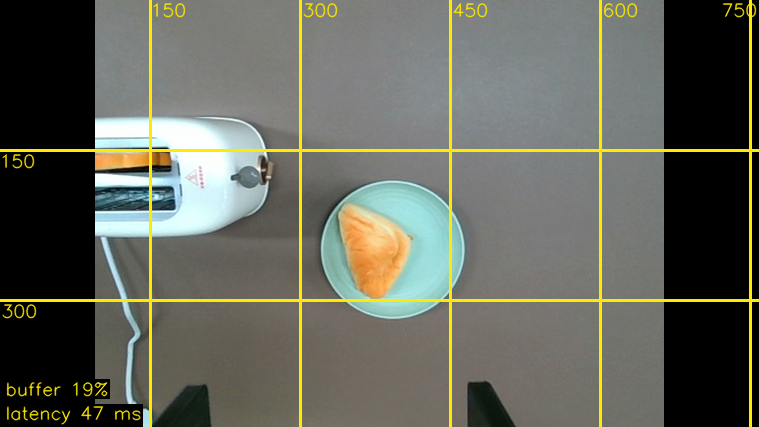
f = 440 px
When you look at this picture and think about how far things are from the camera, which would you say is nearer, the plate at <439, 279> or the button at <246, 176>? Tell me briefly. Going with the button.
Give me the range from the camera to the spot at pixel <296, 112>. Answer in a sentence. The camera is 60.2 centimetres from the spot at pixel <296, 112>.
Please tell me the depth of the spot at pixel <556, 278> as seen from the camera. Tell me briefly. 63.2 centimetres.
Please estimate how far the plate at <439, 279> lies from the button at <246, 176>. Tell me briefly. Estimated: 30.5 centimetres.
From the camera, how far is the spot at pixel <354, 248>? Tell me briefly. Around 58.4 centimetres.
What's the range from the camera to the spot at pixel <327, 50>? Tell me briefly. 58.8 centimetres from the camera.
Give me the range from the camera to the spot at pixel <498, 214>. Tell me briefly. Close to 61.8 centimetres.
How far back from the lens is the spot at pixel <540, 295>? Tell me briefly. Looks like 63.7 centimetres.
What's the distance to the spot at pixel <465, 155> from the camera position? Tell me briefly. Maybe 60.6 centimetres.
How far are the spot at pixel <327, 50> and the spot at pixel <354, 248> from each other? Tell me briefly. Best guess: 26.6 centimetres.
